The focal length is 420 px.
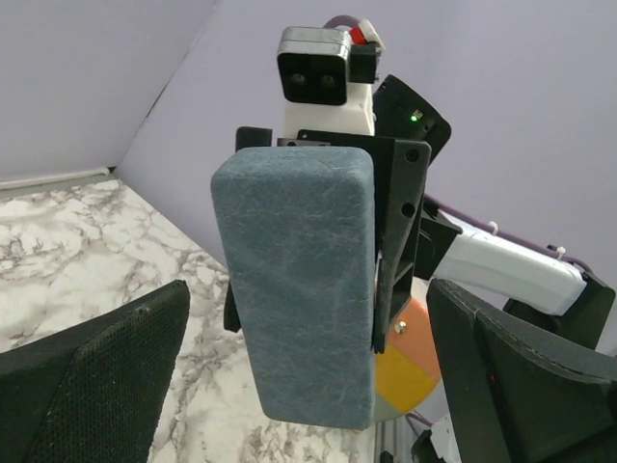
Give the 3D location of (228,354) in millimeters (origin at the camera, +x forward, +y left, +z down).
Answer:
(670, 128, 196)

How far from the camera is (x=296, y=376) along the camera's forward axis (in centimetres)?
22.1

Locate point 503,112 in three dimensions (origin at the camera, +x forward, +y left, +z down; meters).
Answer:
(0.751, -0.359, -0.219)

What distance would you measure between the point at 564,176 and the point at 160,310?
2.714 feet

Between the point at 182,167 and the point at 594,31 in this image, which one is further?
the point at 182,167

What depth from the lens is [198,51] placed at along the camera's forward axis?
839mm

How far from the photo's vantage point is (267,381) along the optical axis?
0.743 feet

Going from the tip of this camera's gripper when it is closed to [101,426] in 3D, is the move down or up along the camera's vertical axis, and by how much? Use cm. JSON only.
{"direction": "down", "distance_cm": 2.2}

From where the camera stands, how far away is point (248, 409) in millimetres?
606

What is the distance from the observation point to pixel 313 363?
21.3cm

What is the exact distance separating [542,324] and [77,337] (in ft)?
1.654

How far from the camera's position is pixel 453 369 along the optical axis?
122 mm

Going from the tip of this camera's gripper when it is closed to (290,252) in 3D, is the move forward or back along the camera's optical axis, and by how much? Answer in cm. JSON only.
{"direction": "forward", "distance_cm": 3.4}

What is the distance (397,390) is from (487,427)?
0.625m

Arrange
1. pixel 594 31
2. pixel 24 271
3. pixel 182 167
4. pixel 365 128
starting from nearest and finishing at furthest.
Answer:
pixel 365 128 < pixel 24 271 < pixel 594 31 < pixel 182 167

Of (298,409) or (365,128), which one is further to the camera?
(365,128)

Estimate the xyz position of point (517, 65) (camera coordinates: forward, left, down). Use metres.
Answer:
(0.729, -0.374, -0.298)

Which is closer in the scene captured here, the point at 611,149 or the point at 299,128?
the point at 299,128

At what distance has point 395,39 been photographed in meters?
0.760

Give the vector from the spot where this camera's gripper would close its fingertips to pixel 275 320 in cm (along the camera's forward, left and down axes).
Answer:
(5.6, 1.6, 2.3)

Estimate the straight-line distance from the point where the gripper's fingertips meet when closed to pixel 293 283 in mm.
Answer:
43

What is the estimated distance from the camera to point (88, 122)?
73.8 cm

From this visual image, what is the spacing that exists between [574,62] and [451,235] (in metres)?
0.563

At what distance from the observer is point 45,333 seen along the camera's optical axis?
494 mm

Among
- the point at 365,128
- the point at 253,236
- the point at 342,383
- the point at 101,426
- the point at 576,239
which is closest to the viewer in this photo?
the point at 101,426

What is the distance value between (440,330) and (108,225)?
0.711 meters

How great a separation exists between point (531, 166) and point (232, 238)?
74.2cm
